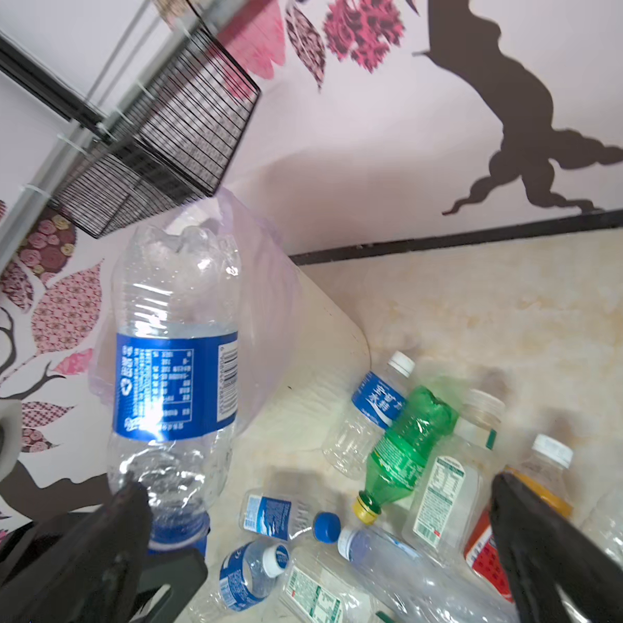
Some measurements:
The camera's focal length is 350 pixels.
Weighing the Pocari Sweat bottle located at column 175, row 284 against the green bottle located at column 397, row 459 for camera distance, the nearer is the Pocari Sweat bottle.
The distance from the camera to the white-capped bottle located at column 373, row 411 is 43.7 centimetres.
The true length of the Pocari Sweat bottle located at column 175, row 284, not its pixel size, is 13.6 centimetres.
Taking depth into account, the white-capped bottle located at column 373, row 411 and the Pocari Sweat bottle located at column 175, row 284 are 34.4 centimetres apart.
